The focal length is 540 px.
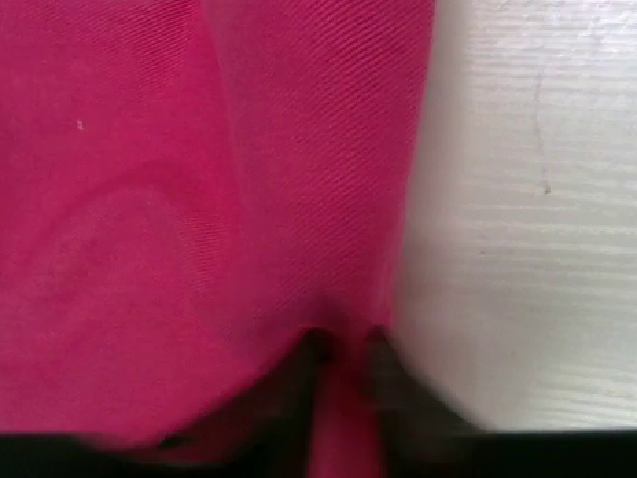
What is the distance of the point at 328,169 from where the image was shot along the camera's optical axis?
150 mm

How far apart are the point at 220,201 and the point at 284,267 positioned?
0.052 m

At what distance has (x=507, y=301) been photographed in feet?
0.619

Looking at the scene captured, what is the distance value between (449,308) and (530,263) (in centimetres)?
3.3

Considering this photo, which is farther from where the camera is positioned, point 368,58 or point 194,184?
point 194,184

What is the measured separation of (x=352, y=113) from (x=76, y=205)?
0.425 feet

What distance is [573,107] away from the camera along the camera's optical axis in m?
0.173

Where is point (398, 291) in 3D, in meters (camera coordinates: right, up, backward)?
(0.030, -0.020, -0.203)

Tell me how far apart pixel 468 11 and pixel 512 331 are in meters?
0.111

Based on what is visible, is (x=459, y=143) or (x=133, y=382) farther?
(x=133, y=382)

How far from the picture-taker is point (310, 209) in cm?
15.3

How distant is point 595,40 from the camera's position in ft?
0.551

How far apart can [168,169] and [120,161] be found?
2.2 centimetres

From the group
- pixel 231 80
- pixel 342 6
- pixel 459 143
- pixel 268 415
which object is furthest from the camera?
pixel 459 143

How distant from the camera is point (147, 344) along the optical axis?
217mm

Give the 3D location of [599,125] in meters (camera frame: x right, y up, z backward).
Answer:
(0.091, 0.037, -0.170)

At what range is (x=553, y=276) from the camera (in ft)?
0.595

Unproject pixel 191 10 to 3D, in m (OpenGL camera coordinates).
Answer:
(-0.045, 0.081, -0.200)

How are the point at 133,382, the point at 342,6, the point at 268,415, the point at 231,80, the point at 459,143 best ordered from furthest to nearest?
the point at 133,382
the point at 459,143
the point at 231,80
the point at 342,6
the point at 268,415

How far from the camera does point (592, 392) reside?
181mm

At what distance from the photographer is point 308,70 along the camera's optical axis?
14.6 centimetres

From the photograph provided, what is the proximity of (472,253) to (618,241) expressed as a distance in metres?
0.048

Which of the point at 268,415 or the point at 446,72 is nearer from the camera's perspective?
the point at 268,415
